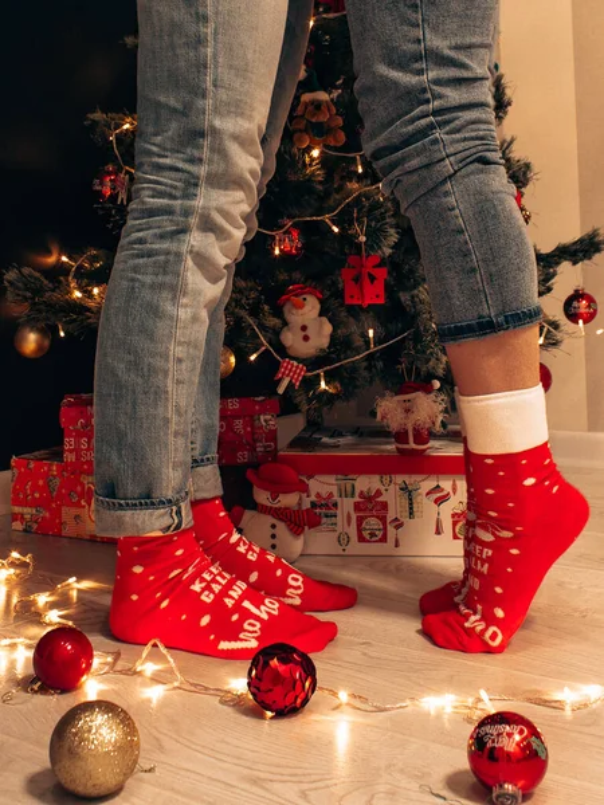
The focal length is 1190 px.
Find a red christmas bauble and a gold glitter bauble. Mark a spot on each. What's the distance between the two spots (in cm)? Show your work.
Red christmas bauble: at (508, 756), depth ≈ 100.5 cm
Gold glitter bauble: at (94, 749), depth ≈ 102.1 cm
Gap across the image ≈ 35.3 cm
Depth gap = 102.1 - 100.5 = 1.6 cm
Straight-line distance = √(gap across the image² + depth gap²) = √(35.3² + 1.6²) = 35.3 cm
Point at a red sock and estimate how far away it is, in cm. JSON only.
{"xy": [508, 523], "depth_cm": 127.3}
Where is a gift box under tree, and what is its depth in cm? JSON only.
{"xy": [380, 494], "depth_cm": 170.2}
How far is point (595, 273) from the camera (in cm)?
248.5
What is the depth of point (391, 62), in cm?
122.9
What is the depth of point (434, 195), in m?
1.24
